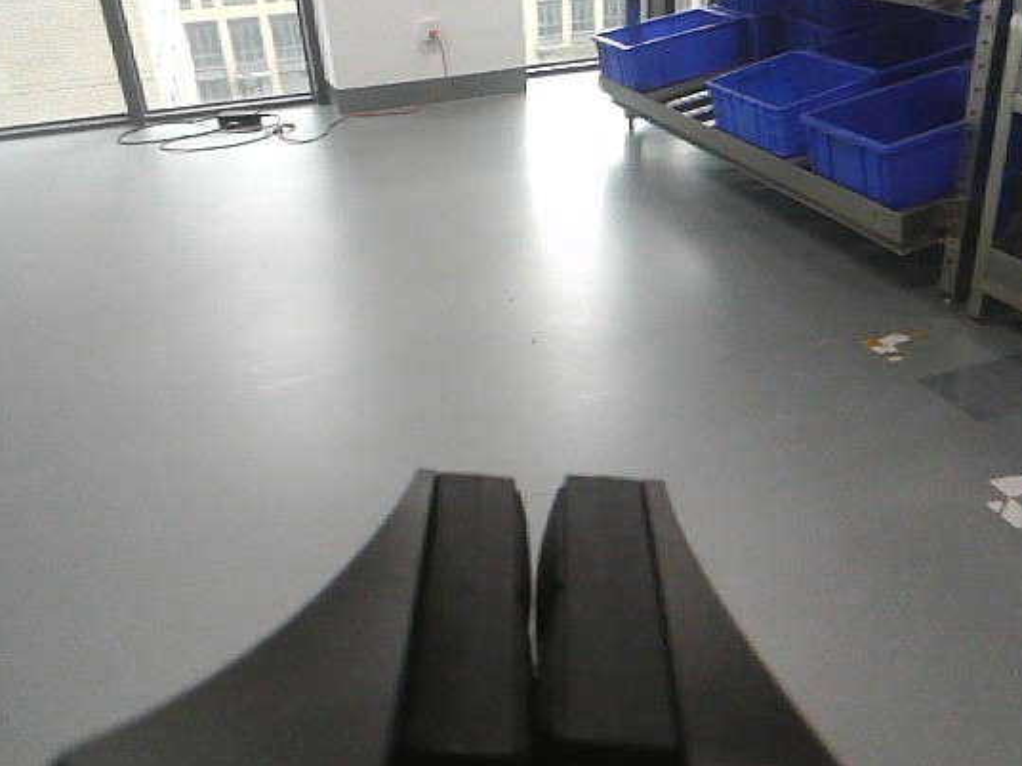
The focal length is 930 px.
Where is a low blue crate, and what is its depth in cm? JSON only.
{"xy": [670, 50], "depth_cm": 319.4}
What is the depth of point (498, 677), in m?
0.090
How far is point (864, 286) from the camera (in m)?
2.231
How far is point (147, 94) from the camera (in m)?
4.132
